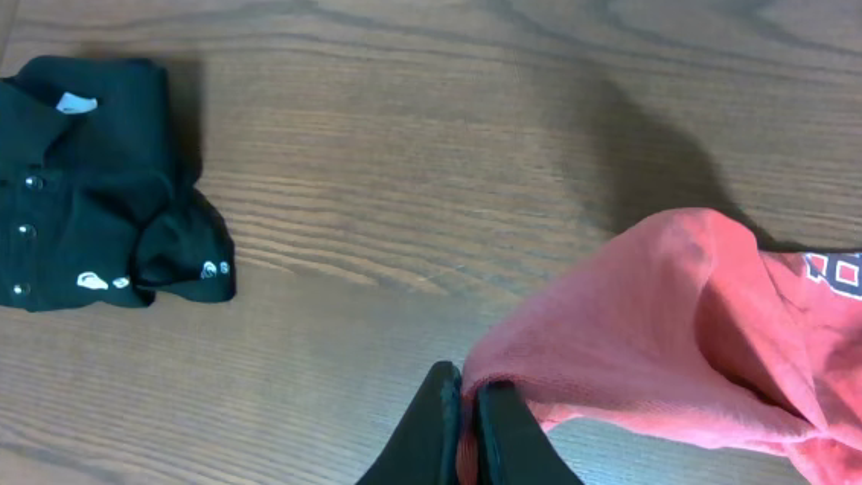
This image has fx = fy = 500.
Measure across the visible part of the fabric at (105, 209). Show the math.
Physical size: about 20.9 cm
Edge pixels: (105, 61), (105, 301)
Size in the image = 301 - 61 = 240 px
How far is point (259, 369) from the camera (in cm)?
40.8
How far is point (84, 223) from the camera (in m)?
0.38
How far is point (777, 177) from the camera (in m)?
0.36
